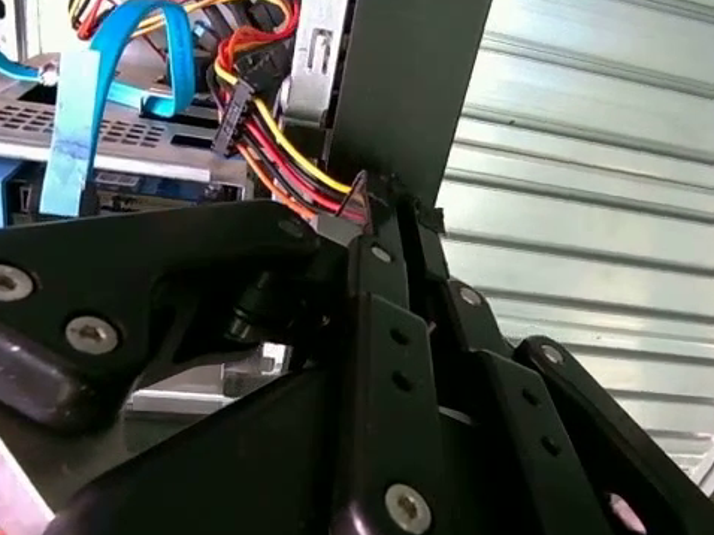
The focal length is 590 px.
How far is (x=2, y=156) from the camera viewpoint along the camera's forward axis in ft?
0.605

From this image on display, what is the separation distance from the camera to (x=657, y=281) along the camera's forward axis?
1.430ft

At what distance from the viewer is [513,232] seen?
0.399m

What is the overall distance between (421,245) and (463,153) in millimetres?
239

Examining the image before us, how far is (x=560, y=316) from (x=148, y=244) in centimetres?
39.9

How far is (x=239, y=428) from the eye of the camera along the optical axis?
0.242 feet

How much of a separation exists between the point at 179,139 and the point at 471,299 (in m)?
0.146

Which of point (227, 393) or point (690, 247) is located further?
point (690, 247)

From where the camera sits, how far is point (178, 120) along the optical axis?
242 mm

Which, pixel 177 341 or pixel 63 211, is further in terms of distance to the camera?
pixel 63 211

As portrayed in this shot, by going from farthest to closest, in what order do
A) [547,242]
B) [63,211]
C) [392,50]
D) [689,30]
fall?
[547,242]
[689,30]
[392,50]
[63,211]

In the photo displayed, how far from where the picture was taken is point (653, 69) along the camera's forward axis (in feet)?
1.160

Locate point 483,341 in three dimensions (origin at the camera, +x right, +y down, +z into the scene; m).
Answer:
(0.024, 0.014, 0.114)

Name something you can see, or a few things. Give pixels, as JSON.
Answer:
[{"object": "blue ribbon cable", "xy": [87, 87]}]

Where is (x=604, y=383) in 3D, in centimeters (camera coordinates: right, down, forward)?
(20.1, 9.4, 48.0)

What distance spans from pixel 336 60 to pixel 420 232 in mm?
55

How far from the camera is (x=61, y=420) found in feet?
0.219

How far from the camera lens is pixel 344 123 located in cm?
16.7
